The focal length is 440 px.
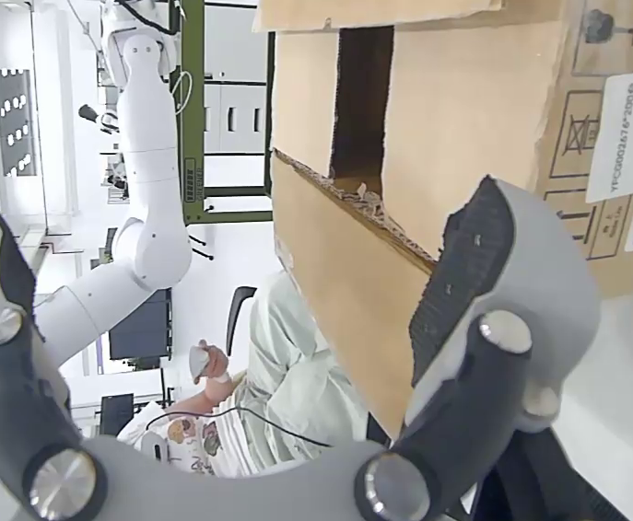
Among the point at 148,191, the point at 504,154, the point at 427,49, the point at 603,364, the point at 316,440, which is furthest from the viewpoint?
the point at 316,440

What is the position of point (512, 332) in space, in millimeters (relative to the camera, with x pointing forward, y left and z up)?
(81, -32, -12)

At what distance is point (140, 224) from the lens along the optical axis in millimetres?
613

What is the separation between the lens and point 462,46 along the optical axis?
0.627 ft

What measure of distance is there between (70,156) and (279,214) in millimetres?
6590

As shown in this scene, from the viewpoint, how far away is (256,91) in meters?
1.957

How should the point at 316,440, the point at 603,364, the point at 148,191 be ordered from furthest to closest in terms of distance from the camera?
the point at 316,440
the point at 148,191
the point at 603,364

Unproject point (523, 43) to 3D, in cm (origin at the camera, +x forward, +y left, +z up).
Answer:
(16.0, -7.7, 7.9)

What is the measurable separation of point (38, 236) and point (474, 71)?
24.306 feet

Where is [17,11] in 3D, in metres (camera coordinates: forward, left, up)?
(5.223, 4.307, 3.542)

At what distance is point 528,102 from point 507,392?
0.130 meters

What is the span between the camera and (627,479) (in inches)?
13.10

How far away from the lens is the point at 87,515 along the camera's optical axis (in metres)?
0.055

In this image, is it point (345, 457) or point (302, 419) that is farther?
point (302, 419)

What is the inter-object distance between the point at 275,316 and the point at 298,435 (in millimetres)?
256

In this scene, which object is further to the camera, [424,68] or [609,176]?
[424,68]

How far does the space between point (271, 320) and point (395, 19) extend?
795 millimetres

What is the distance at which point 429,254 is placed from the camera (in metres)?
0.241

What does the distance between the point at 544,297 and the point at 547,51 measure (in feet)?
0.364

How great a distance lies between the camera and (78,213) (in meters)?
6.105

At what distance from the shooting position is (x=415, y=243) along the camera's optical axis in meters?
0.256

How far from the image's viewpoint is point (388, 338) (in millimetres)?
281
